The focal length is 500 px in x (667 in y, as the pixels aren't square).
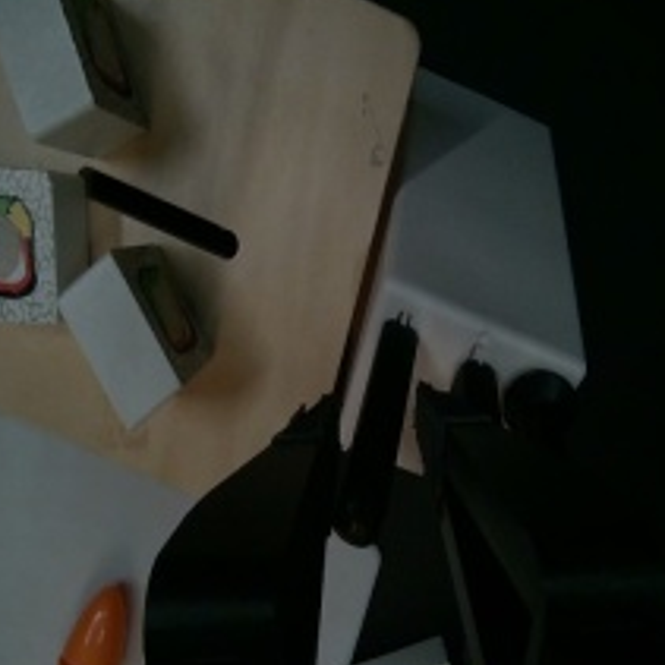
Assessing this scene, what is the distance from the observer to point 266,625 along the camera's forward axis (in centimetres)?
6.9

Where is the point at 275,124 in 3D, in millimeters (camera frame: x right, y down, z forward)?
(-18, -49, 159)

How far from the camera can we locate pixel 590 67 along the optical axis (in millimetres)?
247

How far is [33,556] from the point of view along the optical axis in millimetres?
291

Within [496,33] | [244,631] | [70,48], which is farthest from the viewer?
[496,33]

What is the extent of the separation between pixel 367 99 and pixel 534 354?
7.8cm

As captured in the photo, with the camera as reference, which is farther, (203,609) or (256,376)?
(256,376)

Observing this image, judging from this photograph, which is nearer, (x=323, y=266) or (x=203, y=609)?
(x=203, y=609)

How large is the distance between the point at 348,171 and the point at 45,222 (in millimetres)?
91

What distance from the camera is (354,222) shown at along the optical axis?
161mm

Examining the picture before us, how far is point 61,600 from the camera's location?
0.294m

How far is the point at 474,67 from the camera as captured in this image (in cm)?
24.9

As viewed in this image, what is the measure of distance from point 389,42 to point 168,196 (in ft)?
0.259

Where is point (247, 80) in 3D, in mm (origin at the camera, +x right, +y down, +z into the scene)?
(-27, -59, 158)

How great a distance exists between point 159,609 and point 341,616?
235 millimetres

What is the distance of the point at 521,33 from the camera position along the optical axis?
0.246 meters

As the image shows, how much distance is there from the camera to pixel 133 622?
29.3 cm

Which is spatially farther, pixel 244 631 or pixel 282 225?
pixel 282 225

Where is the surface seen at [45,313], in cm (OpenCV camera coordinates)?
(-8.6, -0.4, 15.3)

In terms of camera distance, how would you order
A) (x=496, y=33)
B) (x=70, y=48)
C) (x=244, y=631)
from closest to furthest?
(x=244, y=631)
(x=70, y=48)
(x=496, y=33)

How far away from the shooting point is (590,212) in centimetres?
25.5

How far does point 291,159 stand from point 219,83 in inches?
1.12

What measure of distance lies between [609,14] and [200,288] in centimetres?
22.6
